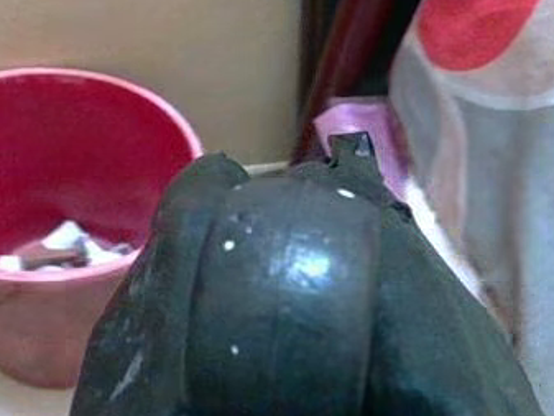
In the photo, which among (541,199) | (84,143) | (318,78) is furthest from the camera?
(84,143)

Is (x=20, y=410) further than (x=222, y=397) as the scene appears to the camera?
Yes

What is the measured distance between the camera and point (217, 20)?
0.712 m

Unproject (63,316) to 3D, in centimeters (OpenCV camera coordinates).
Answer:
(-19.8, 10.0, 62.3)

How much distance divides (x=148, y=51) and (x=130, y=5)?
64 millimetres

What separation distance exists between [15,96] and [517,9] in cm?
50.2

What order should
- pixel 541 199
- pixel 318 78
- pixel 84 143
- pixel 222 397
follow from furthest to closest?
pixel 84 143, pixel 318 78, pixel 541 199, pixel 222 397

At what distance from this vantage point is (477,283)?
512mm

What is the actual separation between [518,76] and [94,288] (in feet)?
1.269

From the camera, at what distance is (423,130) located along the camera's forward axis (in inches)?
22.19

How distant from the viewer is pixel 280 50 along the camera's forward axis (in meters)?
0.764

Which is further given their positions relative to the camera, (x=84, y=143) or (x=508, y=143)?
(x=84, y=143)

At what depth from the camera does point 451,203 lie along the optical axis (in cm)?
53.4

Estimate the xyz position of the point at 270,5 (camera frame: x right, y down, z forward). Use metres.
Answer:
(-0.006, -0.220, 0.713)

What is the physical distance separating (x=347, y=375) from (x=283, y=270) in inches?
0.40

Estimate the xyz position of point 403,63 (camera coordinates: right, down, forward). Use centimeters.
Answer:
(11.0, -12.6, 58.4)

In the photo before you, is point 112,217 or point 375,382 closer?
point 375,382

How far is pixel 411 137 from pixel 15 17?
409 mm

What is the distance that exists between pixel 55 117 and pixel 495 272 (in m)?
0.487

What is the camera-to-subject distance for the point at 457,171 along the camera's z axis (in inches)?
20.50

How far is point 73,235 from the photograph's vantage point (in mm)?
832

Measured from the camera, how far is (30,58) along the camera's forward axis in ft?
2.273

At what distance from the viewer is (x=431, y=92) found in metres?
0.543
